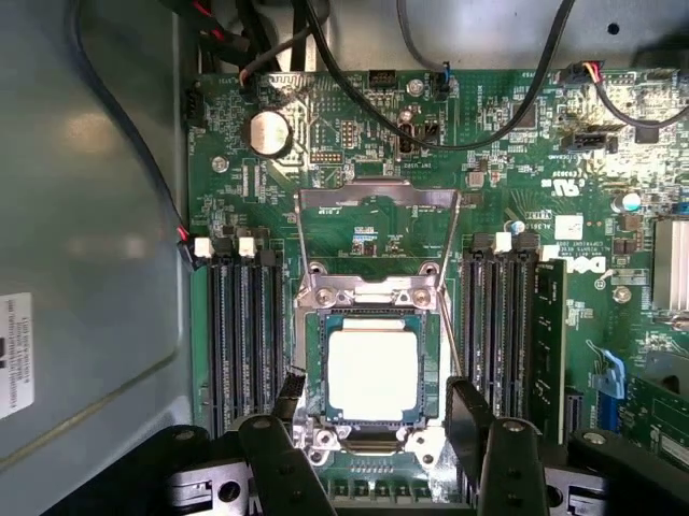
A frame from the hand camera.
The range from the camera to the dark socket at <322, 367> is 0.208 metres.
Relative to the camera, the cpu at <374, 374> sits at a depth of 0.202 metres.
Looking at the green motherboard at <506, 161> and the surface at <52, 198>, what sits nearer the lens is the surface at <52, 198>.
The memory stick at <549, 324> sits 0.185 metres from the camera.
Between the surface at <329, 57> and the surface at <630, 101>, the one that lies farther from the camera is the surface at <630, 101>.
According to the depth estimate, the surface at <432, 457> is 0.210 metres from the camera.
